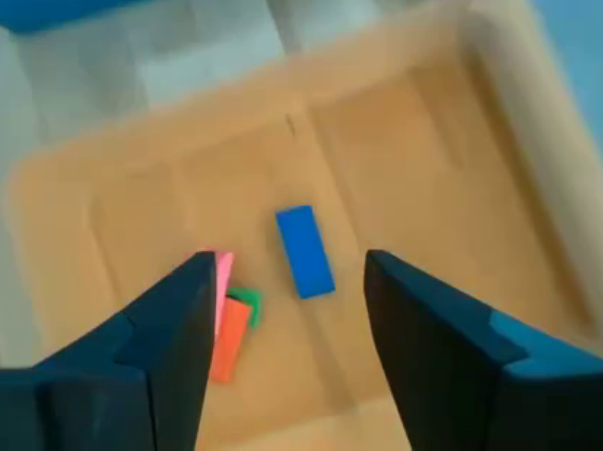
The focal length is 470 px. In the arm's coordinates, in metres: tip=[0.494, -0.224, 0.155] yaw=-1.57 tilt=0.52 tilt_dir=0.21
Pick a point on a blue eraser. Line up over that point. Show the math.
Blue eraser: pixel (304, 250)
Going straight down, the gripper lands at: (305, 263)
Offset right in the image ≈ 0.000 m
Offset up in the image ≈ 0.008 m
Image right, in the arm's axes = (cos(yaw), sin(yaw)) = (cos(-1.57), sin(-1.57)) = (0.001, -1.000)
Image up, in the arm's axes = (-sin(yaw), cos(yaw)) = (1.000, 0.001)
Move = offset right * image right + offset up * image up = 0.000 * (0.001, -1.000) + 0.008 * (1.000, 0.001) = (0.008, 0.000) m
New position = tip + move = (0.494, -0.224) + (0.008, 0.000) = (0.502, -0.224) m
Distance to move = sqrt(0.008^2 + 0.000^2) = 0.008 m
Lined up before moving (within 0.02 m)? 0.008 < 0.02, so yes
